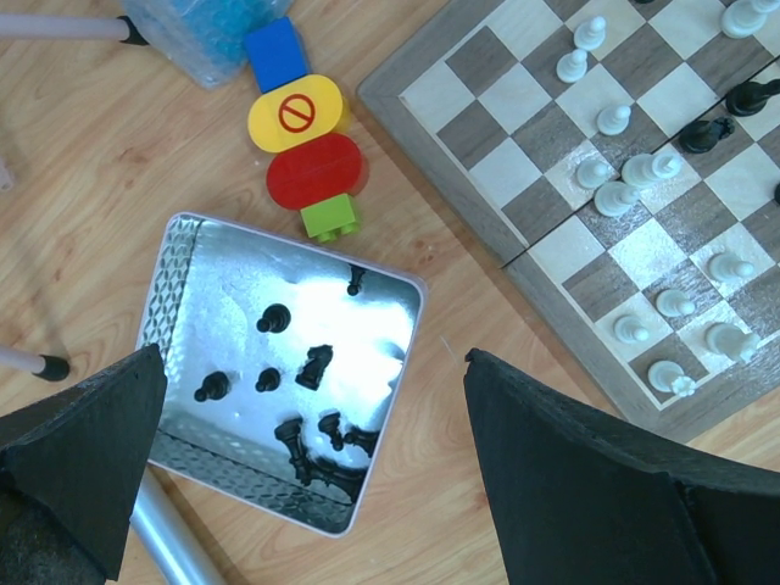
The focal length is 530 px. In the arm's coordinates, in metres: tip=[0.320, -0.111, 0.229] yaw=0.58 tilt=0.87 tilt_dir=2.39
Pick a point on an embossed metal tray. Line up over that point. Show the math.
Embossed metal tray: pixel (232, 268)
Spot straight below the gripper: (398, 309)
Error right in the image: about -0.119 m
Error up in the image: about 0.026 m
Image right, in the arm's axes = (cos(yaw), sin(yaw)) = (cos(0.58), sin(0.58)) = (0.836, 0.548)
Image up, in the arm's axes = (-sin(yaw), cos(yaw)) = (-0.548, 0.836)
Move = error right * image right + error up * image up = -0.119 * (0.836, 0.548) + 0.026 * (-0.548, 0.836) = (-0.114, -0.043) m
Target = tip + move = (0.320, -0.111) + (-0.114, -0.043) = (0.206, -0.154) m
Length of the move = sqrt((-0.114)^2 + (-0.043)^2) = 0.122 m
Lined up before the move (within 0.02 m)? 0.122 >= 0.02, so no
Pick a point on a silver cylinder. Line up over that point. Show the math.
Silver cylinder: pixel (178, 555)
Spot straight below the gripper: (398, 309)
Error right in the image: about -0.151 m
Error up in the image: about -0.182 m
Image right, in the arm's axes = (cos(yaw), sin(yaw)) = (cos(0.58), sin(0.58)) = (0.836, 0.548)
Image up, in the arm's axes = (-sin(yaw), cos(yaw)) = (-0.548, 0.836)
Move = error right * image right + error up * image up = -0.151 * (0.836, 0.548) + (-0.182) * (-0.548, 0.836) = (-0.026, -0.235) m
Target = tip + move = (0.320, -0.111) + (-0.026, -0.235) = (0.294, -0.346) m
Length of the move = sqrt((-0.026)^2 + (-0.235)^2) = 0.236 m
Lined up before the move (within 0.02 m)? 0.236 >= 0.02, so no
